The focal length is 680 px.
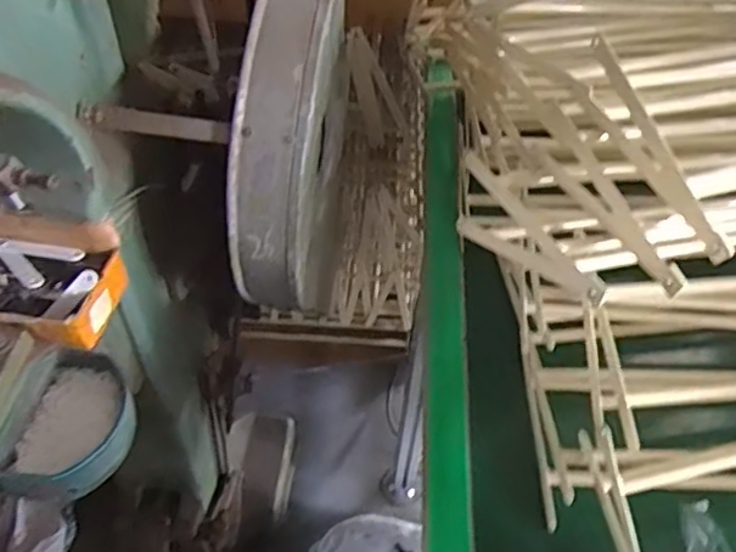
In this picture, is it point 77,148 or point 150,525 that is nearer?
point 77,148

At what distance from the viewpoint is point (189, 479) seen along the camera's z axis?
4.209 ft

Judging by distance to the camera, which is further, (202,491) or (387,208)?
(387,208)

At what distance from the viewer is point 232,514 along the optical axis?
1299mm

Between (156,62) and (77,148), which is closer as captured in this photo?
(77,148)

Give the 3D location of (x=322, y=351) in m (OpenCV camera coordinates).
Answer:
(-0.114, 0.192, 1.720)

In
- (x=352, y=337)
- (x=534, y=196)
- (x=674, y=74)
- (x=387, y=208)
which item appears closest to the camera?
(x=534, y=196)

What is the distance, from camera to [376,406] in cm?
165.5

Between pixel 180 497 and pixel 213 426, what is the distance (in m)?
0.184

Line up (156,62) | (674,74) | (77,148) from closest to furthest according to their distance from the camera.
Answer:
(77,148), (674,74), (156,62)

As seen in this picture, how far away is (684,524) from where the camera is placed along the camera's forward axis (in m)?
0.687

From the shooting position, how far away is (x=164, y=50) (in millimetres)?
1194

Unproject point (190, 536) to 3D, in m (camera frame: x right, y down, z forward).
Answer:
(-0.333, 0.490, 1.277)

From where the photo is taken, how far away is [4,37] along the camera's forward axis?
503 millimetres

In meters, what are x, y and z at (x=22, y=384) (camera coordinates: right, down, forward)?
(-0.344, 0.108, 0.678)

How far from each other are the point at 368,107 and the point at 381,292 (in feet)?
1.582

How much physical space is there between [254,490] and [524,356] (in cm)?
84.4

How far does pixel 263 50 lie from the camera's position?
0.689m

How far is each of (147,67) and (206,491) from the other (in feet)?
2.545

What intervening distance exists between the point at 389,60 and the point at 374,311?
2.003ft

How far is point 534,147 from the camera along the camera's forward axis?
0.738m

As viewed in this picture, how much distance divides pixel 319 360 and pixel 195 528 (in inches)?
21.32

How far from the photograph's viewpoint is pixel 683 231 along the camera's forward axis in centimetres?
61.7
